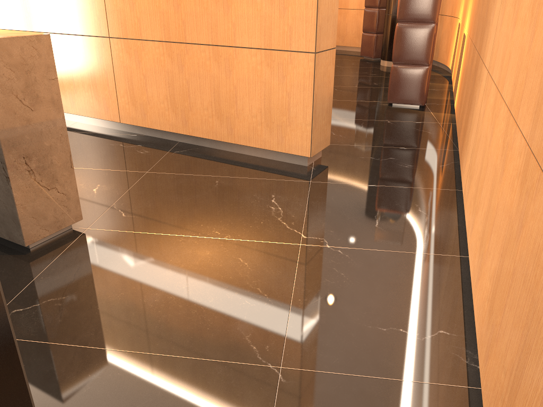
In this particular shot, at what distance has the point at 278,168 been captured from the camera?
13.0 ft

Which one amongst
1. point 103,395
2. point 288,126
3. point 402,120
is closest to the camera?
point 103,395

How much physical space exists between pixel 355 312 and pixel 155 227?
4.61 feet

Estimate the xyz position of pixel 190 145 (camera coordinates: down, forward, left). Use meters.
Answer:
(-0.55, 4.49, 0.77)

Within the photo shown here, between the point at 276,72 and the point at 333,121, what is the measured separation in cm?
172

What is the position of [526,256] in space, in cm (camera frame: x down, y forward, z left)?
(15, 130, -71)

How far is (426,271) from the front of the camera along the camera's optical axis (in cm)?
253

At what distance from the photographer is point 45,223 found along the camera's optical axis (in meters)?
2.71

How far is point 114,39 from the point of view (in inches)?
175

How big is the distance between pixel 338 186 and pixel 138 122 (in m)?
2.24

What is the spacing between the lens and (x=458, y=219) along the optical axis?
3095mm

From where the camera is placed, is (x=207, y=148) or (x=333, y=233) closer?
(x=333, y=233)

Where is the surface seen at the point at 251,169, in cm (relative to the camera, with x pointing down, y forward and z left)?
(-28, 392, 17)

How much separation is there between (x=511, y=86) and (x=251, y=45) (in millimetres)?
2304

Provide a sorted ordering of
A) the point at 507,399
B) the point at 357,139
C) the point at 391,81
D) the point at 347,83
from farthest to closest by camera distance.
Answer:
the point at 347,83
the point at 391,81
the point at 357,139
the point at 507,399

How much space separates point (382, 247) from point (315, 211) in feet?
1.96

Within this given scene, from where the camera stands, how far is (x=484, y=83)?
288cm

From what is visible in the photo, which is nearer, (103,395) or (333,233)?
(103,395)

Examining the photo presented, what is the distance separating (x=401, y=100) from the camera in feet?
19.7

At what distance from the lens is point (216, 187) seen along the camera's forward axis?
3.55 meters

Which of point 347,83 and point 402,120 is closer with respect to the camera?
point 402,120

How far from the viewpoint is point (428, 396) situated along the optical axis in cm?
175

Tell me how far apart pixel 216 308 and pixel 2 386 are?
125 cm
